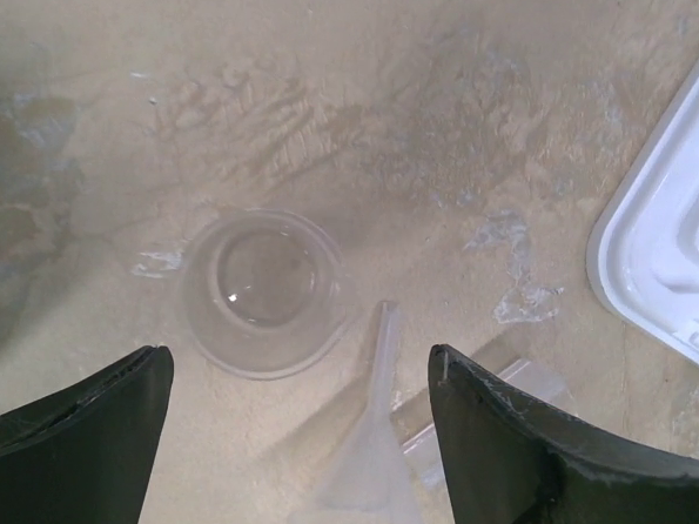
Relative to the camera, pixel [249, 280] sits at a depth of 23.2 cm.
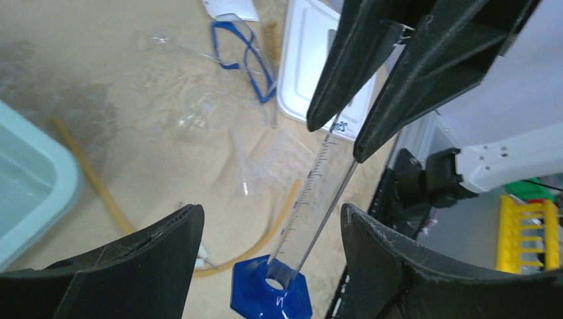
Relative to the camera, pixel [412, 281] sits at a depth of 6.7 cm.
